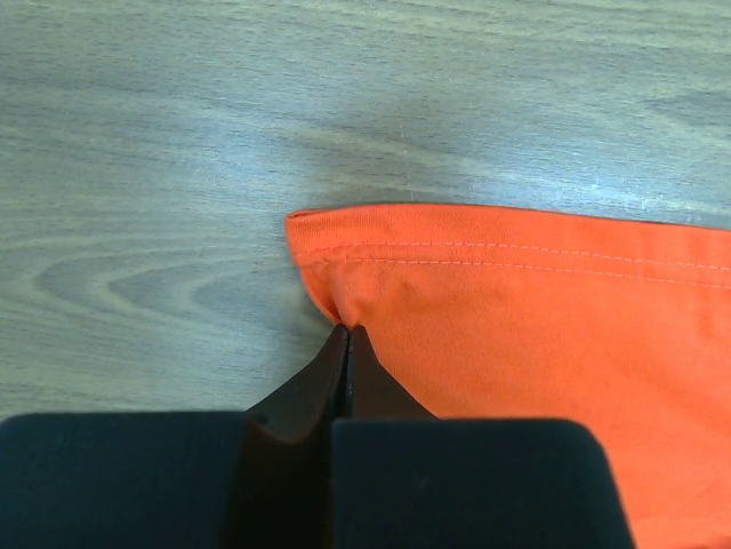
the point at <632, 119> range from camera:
14.0 centimetres
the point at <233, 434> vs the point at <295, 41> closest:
the point at <233, 434>
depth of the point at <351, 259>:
14.4 centimetres
